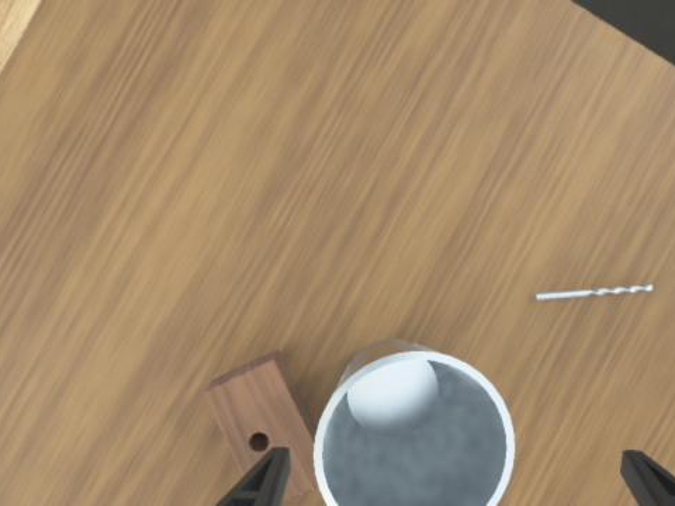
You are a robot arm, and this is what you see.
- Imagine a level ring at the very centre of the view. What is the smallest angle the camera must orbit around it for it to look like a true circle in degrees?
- 2 degrees
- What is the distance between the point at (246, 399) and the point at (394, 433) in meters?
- 0.077 m
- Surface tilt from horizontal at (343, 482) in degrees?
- 82 degrees
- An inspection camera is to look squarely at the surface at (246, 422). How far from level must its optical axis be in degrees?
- 90 degrees
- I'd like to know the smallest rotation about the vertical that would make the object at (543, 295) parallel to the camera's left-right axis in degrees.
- 4 degrees
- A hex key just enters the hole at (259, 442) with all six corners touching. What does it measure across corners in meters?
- 0.009 m
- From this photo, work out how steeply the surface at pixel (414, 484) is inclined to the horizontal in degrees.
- 82 degrees
